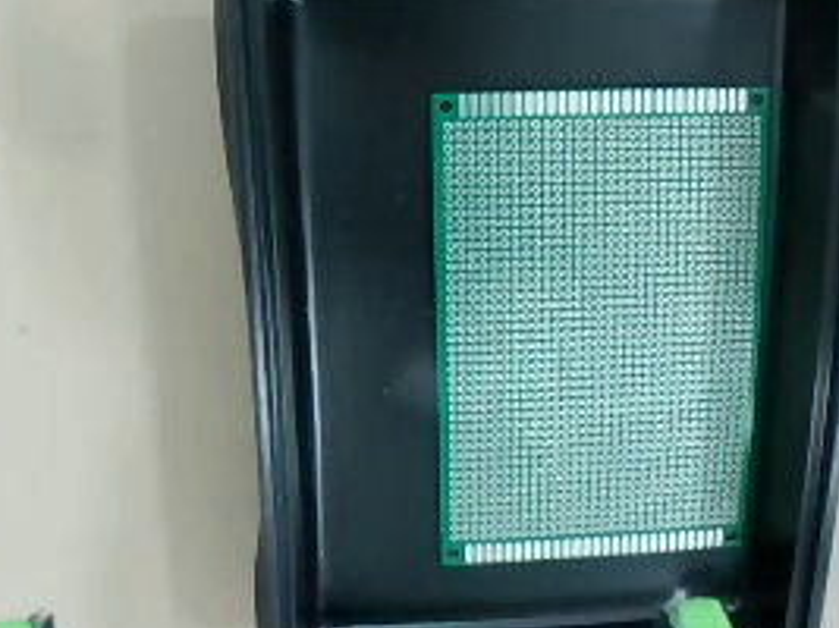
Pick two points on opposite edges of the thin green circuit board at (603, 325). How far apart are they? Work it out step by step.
Real size: about 7.9 cm
Edges: (438, 329), (758, 322)
Size in the image = sqrt((758 - 438)^2 + (329 - 322)^2) = 320 px
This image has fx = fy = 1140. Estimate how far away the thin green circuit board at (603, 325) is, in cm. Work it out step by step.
Depth = focal length * real size / size in the image = 1140 * 7.9 / 320 = 28.1 cm
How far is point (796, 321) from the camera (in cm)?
25.0
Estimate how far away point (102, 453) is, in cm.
27.4
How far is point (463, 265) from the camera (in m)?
0.260
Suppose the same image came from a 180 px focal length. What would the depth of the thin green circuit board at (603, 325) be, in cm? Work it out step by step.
Depth = focal length * real size / size in the image = 180 * 7.9 / 320 = 4.4 cm
